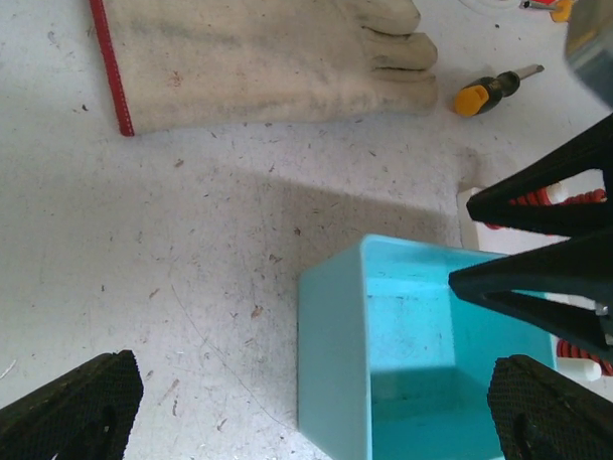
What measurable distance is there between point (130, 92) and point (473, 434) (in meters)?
0.256

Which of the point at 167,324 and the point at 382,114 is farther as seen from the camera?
the point at 382,114

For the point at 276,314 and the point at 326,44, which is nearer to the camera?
the point at 276,314

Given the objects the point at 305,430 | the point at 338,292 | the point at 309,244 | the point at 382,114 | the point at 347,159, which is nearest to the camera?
the point at 338,292

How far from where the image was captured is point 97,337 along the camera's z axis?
179 millimetres

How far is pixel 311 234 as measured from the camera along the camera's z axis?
9.73 inches

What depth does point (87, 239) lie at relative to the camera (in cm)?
18.6

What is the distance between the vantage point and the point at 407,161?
305 millimetres

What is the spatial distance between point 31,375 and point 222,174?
0.430 ft

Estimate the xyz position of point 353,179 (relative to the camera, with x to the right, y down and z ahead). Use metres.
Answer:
(0.033, -0.035, 0.274)

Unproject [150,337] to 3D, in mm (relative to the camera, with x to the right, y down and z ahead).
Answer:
(-76, 52, 190)

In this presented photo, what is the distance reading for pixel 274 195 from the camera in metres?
0.240

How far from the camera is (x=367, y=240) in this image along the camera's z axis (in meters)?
0.173

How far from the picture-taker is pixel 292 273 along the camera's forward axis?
0.235m

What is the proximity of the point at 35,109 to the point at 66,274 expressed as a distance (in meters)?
0.080

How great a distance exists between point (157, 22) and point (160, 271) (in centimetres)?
13.0

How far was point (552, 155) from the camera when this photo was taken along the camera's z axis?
0.166 meters

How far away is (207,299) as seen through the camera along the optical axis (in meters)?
0.207

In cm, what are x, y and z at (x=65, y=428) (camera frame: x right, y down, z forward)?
(-4.2, 3.5, 6.9)

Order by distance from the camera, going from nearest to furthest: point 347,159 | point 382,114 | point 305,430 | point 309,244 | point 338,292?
point 338,292
point 305,430
point 309,244
point 347,159
point 382,114

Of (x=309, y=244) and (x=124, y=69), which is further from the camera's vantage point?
(x=309, y=244)

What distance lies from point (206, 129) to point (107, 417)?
0.579 feet
